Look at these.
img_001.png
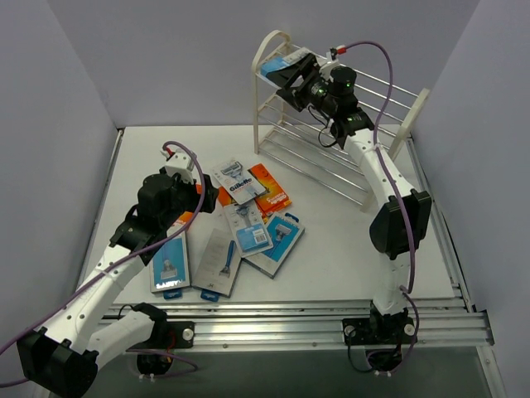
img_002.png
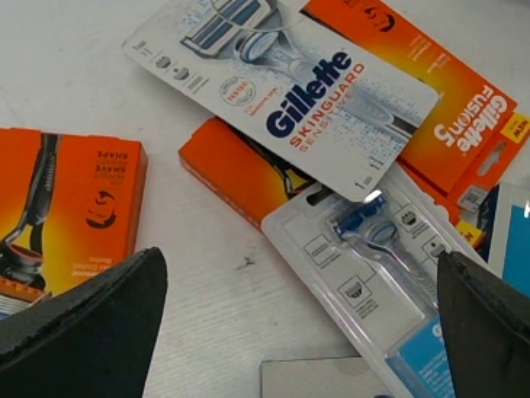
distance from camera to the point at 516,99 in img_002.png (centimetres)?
The point at 516,99 in img_002.png is at a depth of 44.9 cm.
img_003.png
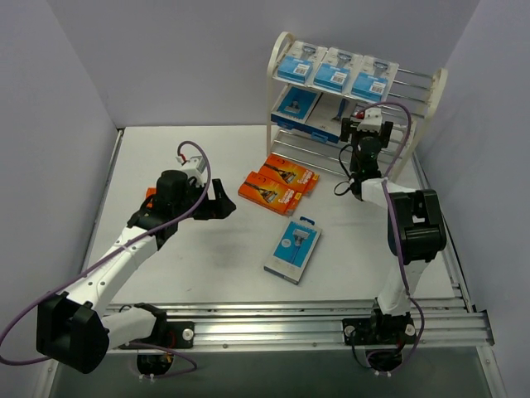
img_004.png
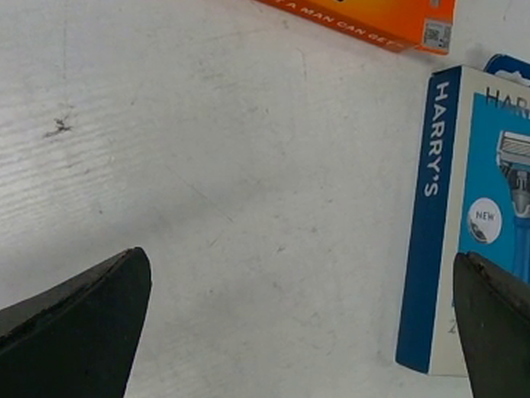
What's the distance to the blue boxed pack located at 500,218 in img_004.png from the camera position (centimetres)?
From the lens, the blue boxed pack located at 500,218 in img_004.png is about 34.4 cm away.
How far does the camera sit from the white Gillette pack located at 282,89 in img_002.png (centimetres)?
The photo places the white Gillette pack located at 282,89 in img_002.png at a depth of 38.4 cm.
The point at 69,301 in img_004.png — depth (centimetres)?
Looking through the camera, the point at 69,301 in img_004.png is about 10.9 cm away.
